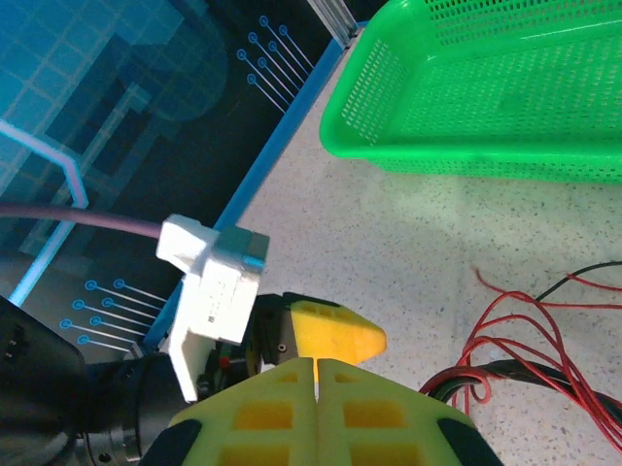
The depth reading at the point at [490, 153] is 31cm.
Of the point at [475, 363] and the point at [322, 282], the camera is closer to the point at [475, 363].
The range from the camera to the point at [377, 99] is 51cm.
